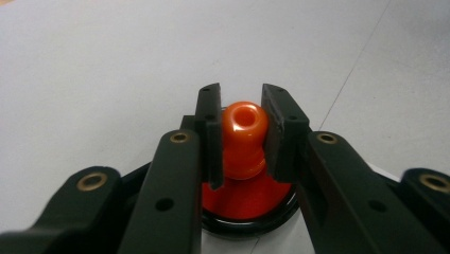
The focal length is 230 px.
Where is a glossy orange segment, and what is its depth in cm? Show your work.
Location: (244, 116)
Edge pixels: (245, 102), (245, 179)
Apparent size = 179 - 102 = 77 px
True size ≈ 3.2 cm
Distance from the camera = focal length * true size / apparent size = 230 * 3.2 / 77 = 9.6 cm
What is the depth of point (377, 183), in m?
0.05
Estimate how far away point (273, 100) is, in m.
0.09
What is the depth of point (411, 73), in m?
0.17
